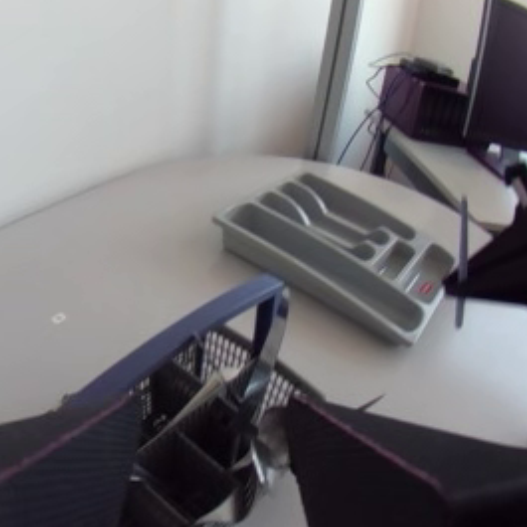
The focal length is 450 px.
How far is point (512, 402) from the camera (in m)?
0.518
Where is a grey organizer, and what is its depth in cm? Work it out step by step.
Location: (313, 231)
Edges: (251, 198), (437, 303)
Apparent span = √((437 - 251)² + (303 - 198)²) = 214 px
Real span ≈ 35.4 cm
Distance = focal length × real span / apparent span = 450 × 35.4 / 214 = 74.4 cm
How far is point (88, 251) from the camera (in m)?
0.698
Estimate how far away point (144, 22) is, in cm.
76.2
